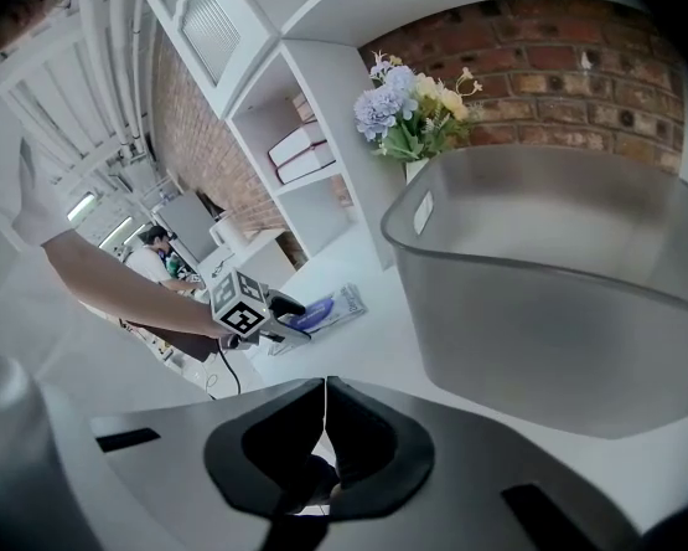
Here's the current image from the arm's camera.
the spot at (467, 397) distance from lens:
7.6 in
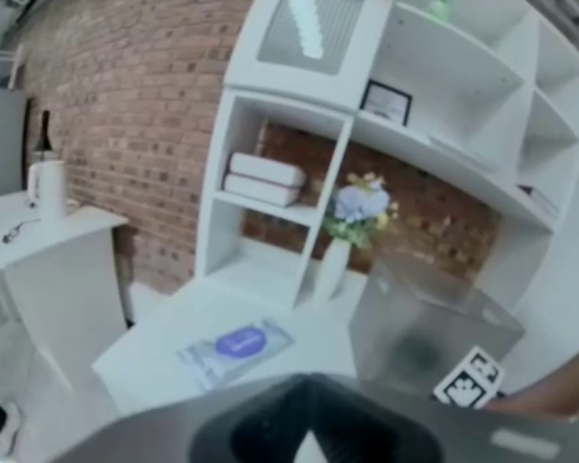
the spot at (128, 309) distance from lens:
43.4 in
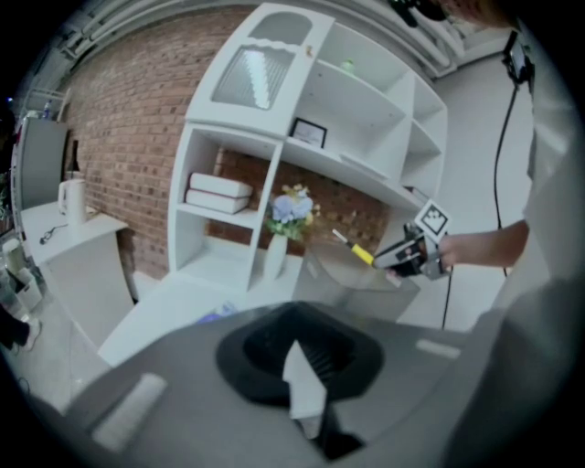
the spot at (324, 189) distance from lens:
27.2 in
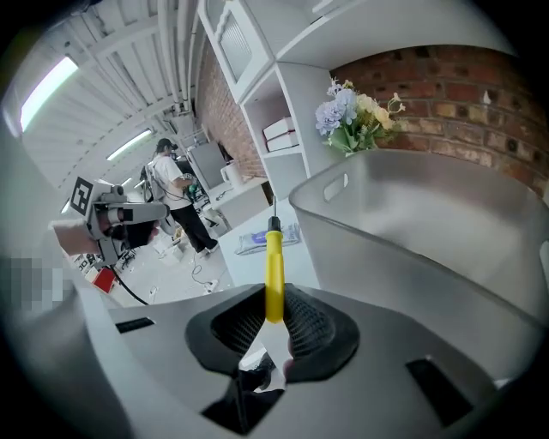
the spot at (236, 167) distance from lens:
52.1 in
